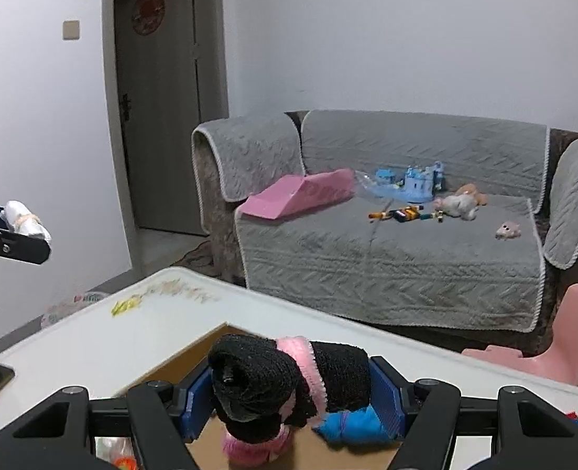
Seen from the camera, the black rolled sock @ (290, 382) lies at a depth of 0.11 meters.
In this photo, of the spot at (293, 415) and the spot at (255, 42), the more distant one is the spot at (255, 42).
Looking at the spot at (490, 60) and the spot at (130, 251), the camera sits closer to the spot at (490, 60).
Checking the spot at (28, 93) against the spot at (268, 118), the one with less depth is the spot at (28, 93).
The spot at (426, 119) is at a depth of 1.57 meters.
